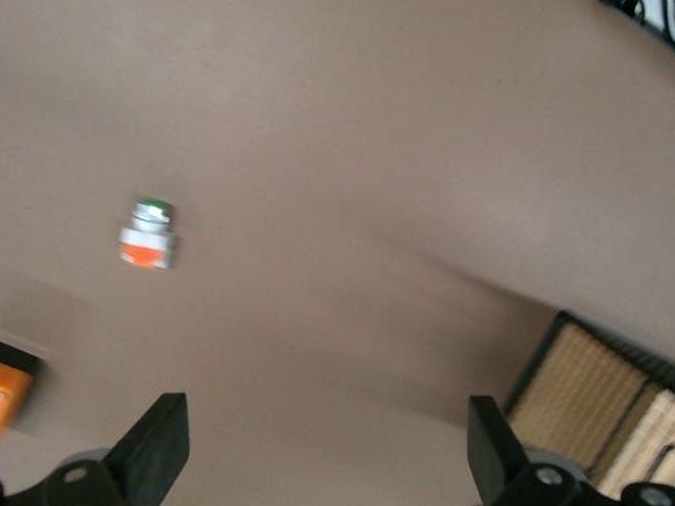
Q: Next, the distance between the surface at (150,199) and the surface at (75,94). I need it in cm. Digits only.
A: 11.8
Q: Next, the distance between the surface at (427,481) and the surface at (462,40). I need it in cm. Digits only.
A: 49.9
Q: Next, the distance between the surface at (277,285) and the surface at (260,183). I need it in cm. Digits only.
A: 10.9
Q: I'd like the distance from the camera to the surface at (277,285). I need it in cm. Digits only.
A: 51.8
Q: Does the surface at (150,199) lie beyond 34 centimetres of the camera? Write 1 for yes and 0 for no.
A: 1
Q: How far away does the surface at (75,94) sit from the point where this was shot? I need it in cm. Digits only.
A: 46.4
